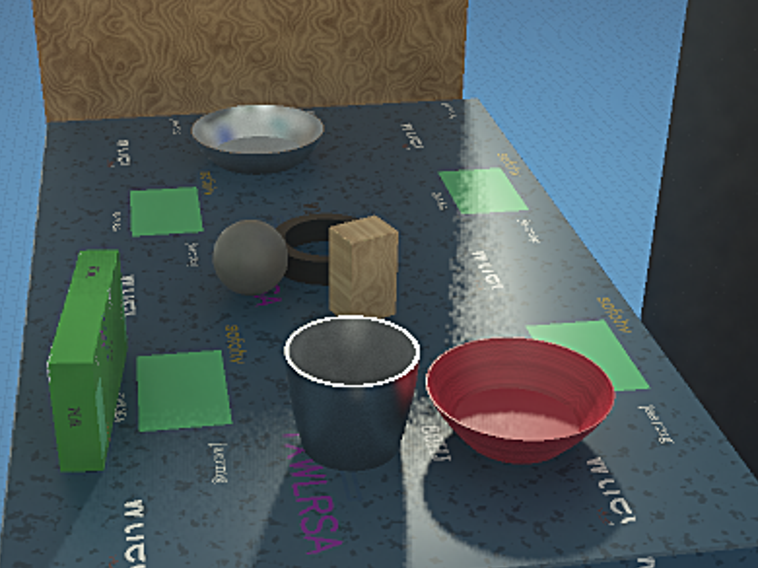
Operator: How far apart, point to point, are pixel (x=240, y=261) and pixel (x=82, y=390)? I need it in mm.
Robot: 255
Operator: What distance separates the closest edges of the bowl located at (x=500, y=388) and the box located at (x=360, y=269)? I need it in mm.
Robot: 122
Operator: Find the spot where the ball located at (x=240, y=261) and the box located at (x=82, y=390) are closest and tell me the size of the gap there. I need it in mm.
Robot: 105
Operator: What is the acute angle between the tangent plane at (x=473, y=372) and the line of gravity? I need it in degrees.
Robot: 36
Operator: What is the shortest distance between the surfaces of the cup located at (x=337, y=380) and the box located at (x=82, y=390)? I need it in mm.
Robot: 131
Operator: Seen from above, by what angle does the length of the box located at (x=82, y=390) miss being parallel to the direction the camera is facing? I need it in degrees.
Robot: 5
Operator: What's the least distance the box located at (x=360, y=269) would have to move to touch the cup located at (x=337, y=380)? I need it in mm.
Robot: 115
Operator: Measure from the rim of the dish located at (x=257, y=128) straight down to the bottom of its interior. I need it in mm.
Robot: 31
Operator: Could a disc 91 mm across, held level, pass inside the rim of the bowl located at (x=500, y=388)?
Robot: Yes
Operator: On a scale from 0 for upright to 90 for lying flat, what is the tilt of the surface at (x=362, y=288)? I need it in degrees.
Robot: 0
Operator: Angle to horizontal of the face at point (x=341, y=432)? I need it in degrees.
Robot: 81
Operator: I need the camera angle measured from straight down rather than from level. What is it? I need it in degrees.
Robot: 61
